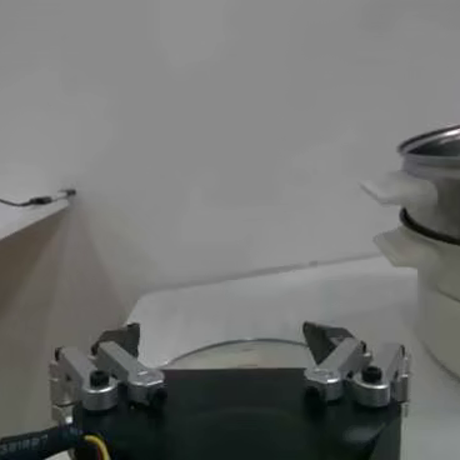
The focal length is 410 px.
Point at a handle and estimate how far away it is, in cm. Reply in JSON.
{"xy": [399, 189], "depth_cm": 37.0}
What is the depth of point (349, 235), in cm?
73.6
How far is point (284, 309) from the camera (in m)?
0.62
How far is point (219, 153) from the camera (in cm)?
72.2
